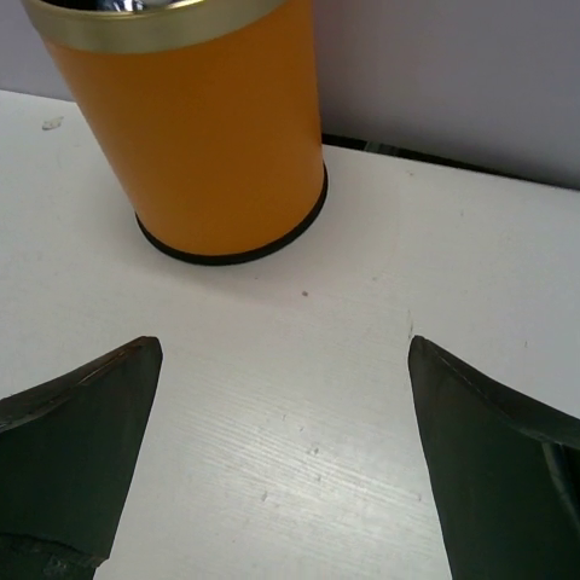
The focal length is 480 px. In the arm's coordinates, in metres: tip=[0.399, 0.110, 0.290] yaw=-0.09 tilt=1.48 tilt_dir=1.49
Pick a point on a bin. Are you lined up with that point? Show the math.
Bin: at (195, 91)
Going straight down, the gripper lands at: (326, 511)
Offset right in the image ≈ -0.082 m
Offset up in the image ≈ 0.248 m
Image right, in the arm's axes = (cos(yaw), sin(yaw)) = (cos(-0.09), sin(-0.09)) = (0.996, -0.090)
Image up, in the arm's axes = (-sin(yaw), cos(yaw)) = (0.090, 0.996)
Move = offset right × image right + offset up × image up = -0.082 × (0.996, -0.090) + 0.248 × (0.090, 0.996) = (-0.059, 0.254) m
New position = tip + move = (0.399, 0.110) + (-0.059, 0.254) = (0.340, 0.364) m
Length of the move = √((-0.059)² + 0.254²) = 0.261 m
Lined up (within 0.02 m)? 0.261 ≥ 0.02, so no
